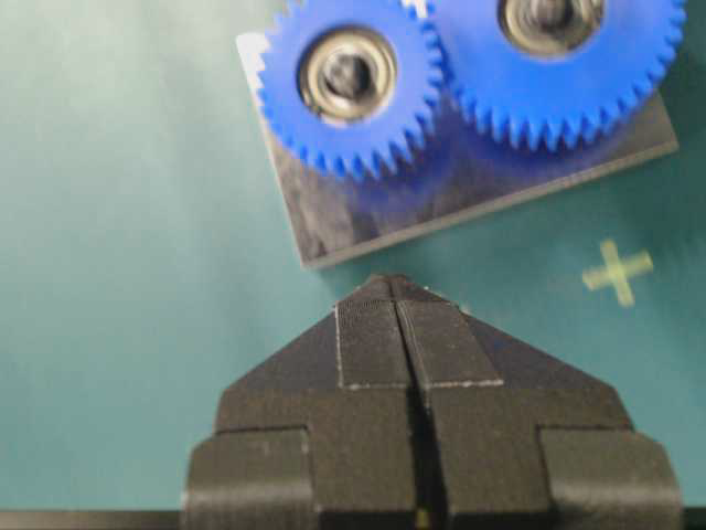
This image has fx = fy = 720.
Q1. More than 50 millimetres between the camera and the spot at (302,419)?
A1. Yep

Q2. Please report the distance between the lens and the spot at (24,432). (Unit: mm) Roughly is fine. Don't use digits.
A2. Three hundred eighteen millimetres

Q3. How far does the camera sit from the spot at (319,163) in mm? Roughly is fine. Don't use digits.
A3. Two hundred thirty-five millimetres

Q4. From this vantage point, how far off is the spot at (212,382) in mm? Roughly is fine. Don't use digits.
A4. Three hundred four millimetres

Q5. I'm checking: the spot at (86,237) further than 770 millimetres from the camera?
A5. Nope

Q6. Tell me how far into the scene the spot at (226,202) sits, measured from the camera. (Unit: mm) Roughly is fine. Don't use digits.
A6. Three hundred seven millimetres

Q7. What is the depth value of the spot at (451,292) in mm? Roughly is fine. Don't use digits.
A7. Two hundred eighty-eight millimetres

